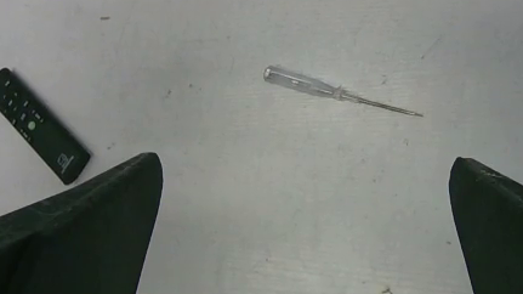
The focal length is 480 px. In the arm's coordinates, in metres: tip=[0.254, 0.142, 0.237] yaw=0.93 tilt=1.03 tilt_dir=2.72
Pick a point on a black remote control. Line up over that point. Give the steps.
Black remote control: at (46, 135)
Spot straight below the gripper: (411, 167)
Offset right in the picture ≈ -0.358 m
Offset up in the picture ≈ 0.030 m
Picture right, in the arm's axes = (cos(yaw), sin(yaw)) = (cos(0.93), sin(0.93)) = (0.598, 0.802)
Picture up, in the arm's axes = (-sin(yaw), cos(yaw)) = (-0.802, 0.598)
Move = offset right * picture right + offset up * picture up = -0.358 * (0.598, 0.802) + 0.030 * (-0.802, 0.598) = (-0.238, -0.269) m
New position = tip + move = (0.254, 0.142) + (-0.238, -0.269) = (0.016, -0.127) m
Distance to move = sqrt((-0.238)^2 + (-0.269)^2) = 0.359 m
Already lined up (within 0.02 m)? 0.359 >= 0.02, so no
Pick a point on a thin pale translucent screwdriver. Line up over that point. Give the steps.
Thin pale translucent screwdriver: at (286, 78)
Spot straight below the gripper: (411, 167)
Offset right in the picture ≈ -0.104 m
Offset up in the picture ≈ 0.076 m
Picture right, in the arm's axes = (cos(yaw), sin(yaw)) = (cos(0.93), sin(0.93)) = (0.598, 0.802)
Picture up, in the arm's axes = (-sin(yaw), cos(yaw)) = (-0.802, 0.598)
Move = offset right * picture right + offset up * picture up = -0.104 * (0.598, 0.802) + 0.076 * (-0.802, 0.598) = (-0.123, -0.038) m
New position = tip + move = (0.254, 0.142) + (-0.123, -0.038) = (0.131, 0.104) m
Distance to move = sqrt((-0.123)^2 + (-0.038)^2) = 0.129 m
Already lined up (within 0.02 m)? 0.129 >= 0.02, so no
